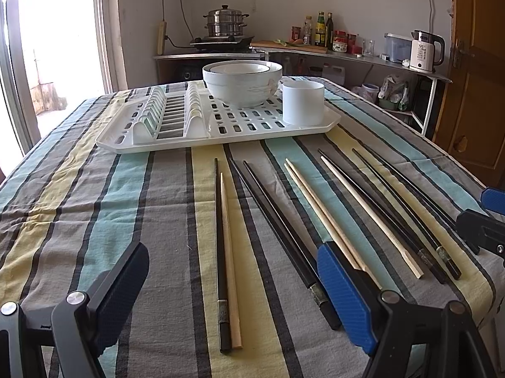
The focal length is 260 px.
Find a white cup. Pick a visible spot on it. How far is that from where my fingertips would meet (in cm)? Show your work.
Where the fingertips would meet: pixel (233, 242), depth: about 13.1 cm
White cup: pixel (303, 96), depth: about 36.2 cm
Forward = object depth - fingertip depth = 36.2 - 13.1 = 23.1 cm
Right of the fingertips: about 10.4 cm
Down from the fingertips: about -15.2 cm
Straight-line distance = sqrt(forward^2 + right^2 + down^2) = sqrt(23.1^2 + 10.4^2 + (-15.2)^2) = 29.5 cm
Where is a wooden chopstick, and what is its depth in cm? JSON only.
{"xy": [235, 331], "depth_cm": 14.0}
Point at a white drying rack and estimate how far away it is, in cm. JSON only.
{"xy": [161, 121], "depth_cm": 43.6}
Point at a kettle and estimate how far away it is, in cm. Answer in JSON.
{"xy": [422, 58], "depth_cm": 102.0}
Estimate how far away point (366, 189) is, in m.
0.27
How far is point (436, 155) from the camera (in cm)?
33.2
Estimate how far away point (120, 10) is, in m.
1.15
